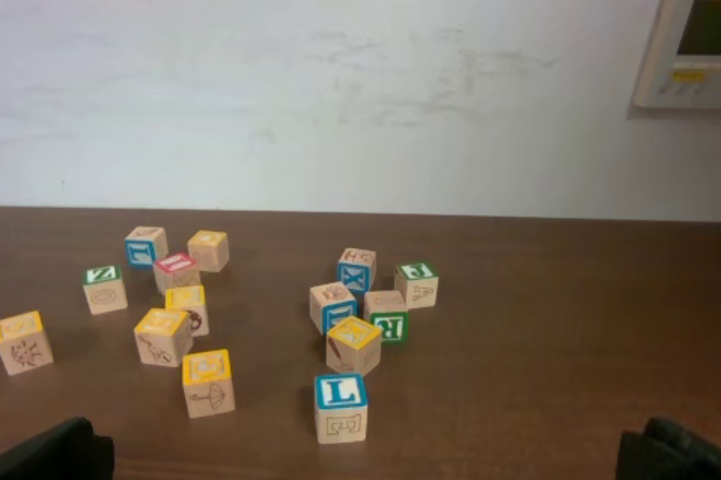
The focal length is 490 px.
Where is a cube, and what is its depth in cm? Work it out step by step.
Position in the image: (18, 330)
Endpoints: (13, 316), (30, 369)
Apparent size = √((30 - 13)² + (369 - 316)²) = 56 px
Physical size ≈ 4.2 cm
Distance from the camera = focal length · physical size / apparent size = 490 · 4.2 / 56 = 36.8 cm
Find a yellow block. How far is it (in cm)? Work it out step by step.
Position in the image: (206, 367)
Endpoints: (182, 370), (229, 364)
Apparent size = √((229 - 182)² + (370 - 364)²) = 47 px
Physical size ≈ 3.0 cm
Distance from the camera = focal length · physical size / apparent size = 490 · 3.0 / 47 = 31.3 cm
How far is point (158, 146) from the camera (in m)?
0.60
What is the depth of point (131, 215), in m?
0.62
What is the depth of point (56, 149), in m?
0.60
